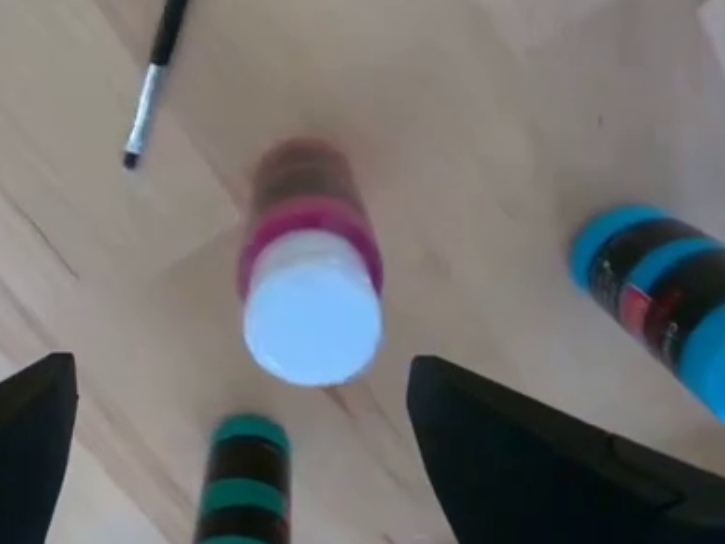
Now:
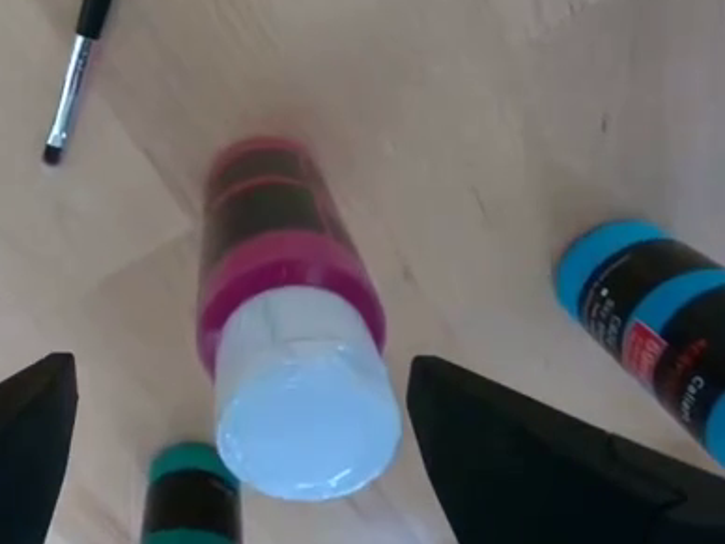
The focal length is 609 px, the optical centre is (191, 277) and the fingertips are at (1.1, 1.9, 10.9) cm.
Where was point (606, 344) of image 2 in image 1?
[608, 309]
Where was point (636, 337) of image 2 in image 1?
[629, 298]
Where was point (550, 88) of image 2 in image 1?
[548, 91]
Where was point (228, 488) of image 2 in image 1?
[279, 450]
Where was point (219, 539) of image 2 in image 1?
[269, 488]
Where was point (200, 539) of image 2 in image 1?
[252, 486]
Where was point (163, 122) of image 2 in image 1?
[219, 131]
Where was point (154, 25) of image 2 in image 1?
[212, 53]
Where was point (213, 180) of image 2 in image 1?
[259, 178]
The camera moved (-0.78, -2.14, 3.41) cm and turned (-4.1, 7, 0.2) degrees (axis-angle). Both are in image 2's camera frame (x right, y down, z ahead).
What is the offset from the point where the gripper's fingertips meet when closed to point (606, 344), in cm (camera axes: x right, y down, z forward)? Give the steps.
In image 1: (608, 309)
Lens distortion: small
With the camera's turn undone = (608, 309) rotated by (4.1, -7, -0.2) degrees = (506, 263)
Shift in x = 506 − 606 = -100 px
Pixels from centre = 506 − 191 = 315 px
Depth = (focal length × move right − pixels from centre × move ahead) / shift = (609 × (-0.78) − 315 × 3.41) / (-100) = (-475.02 − 1074.15) / (-100) = -1549.17 / (-100) = 15.5 cm
Right of the camera = (x − centre x) × depth / focal length = (606 − 191) × 15.5 / 609 = 10.6 cm
Down from the camera = (y − centre y) × depth / focal length = (344 − 277) × 15.5 / 609 = 1.7 cm
Offset = (right, down, depth) − fingertips = (10.6, 1.7, 15.5) − (1.1, 1.9, 10.9) = (9.5, -0.2, 4.6) cm
Would the fingertips close on that exact spot? no
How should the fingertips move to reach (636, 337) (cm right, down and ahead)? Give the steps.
In image 1: (629, 298)
Lens distortion: small
With the camera's turn undone = (629, 298) rotated by (4.1, -7, -0.2) degrees = (525, 253)
Shift in x = 525 − 636 = -111 px
Pixels from centre = 525 − 191 = 334 px
Depth = (focal length × move right − pixels from centre × move ahead) / shift = (609 × (-0.78) − 334 × 3.41) / (-111) = (-475.02 − 1138.94) / (-111) = -1613.96 / (-111) = 14.5 cm
Right of the camera = (x − centre x) × depth / focal length = (636 − 191) × 14.5 / 609 = 10.6 cm
Down from the camera = (y − centre y) × depth / focal length = (337 − 277) × 14.5 / 609 = 1.4 cm
Offset = (right, down, depth) − fingertips = (10.6, 1.4, 14.5) − (1.1, 1.9, 10.9) = (9.5, -0.5, 3.6) cm
Would the fingertips close on that exact spot? no
